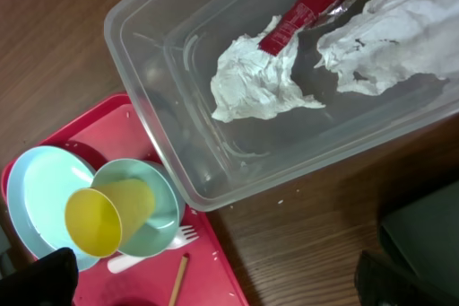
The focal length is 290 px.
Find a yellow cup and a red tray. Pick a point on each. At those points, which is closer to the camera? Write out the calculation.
Yellow cup: pixel (96, 214), depth ≈ 33.7 cm
Red tray: pixel (104, 135), depth ≈ 37.9 cm
Compare the depths: 33.7 < 37.9
Closer to the camera: yellow cup
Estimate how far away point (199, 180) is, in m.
0.26
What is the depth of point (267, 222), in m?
0.34
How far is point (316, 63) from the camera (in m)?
0.28
